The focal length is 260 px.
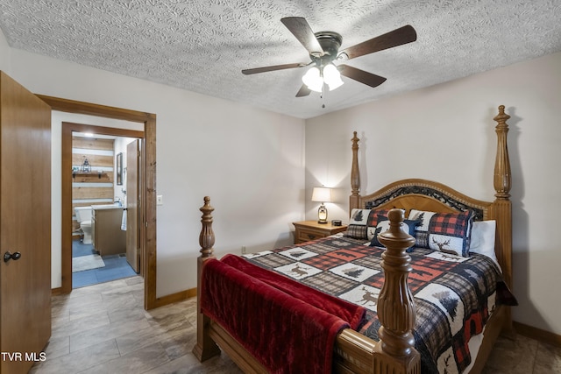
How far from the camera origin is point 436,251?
2414 millimetres

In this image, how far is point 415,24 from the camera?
1.82 m

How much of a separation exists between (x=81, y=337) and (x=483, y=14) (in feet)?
13.1

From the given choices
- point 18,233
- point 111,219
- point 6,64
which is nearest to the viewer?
point 18,233

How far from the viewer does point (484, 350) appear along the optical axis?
1854 mm

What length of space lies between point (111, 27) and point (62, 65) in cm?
90

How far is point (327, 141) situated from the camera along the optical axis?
4.04 meters

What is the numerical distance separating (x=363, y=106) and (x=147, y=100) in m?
2.70

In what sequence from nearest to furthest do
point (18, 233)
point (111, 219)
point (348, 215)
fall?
point (18, 233) < point (348, 215) < point (111, 219)

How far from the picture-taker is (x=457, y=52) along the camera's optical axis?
7.21ft

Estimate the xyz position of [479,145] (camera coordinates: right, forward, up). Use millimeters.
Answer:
(2014, 2617, 416)

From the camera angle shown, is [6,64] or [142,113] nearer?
[6,64]

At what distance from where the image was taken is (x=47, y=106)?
85.6 inches

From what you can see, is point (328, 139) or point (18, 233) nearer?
point (18, 233)

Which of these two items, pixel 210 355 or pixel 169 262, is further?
pixel 169 262

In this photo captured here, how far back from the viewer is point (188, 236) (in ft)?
10.3

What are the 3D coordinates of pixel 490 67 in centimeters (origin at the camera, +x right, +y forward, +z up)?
(202, 249, 115)

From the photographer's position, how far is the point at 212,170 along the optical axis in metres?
3.31

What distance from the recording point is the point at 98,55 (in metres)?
2.27

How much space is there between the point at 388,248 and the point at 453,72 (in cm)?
254

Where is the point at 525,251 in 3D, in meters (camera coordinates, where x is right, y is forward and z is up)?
(2.24, 2.37, -0.59)

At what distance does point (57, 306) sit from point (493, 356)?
4224 millimetres

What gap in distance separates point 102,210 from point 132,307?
258 cm
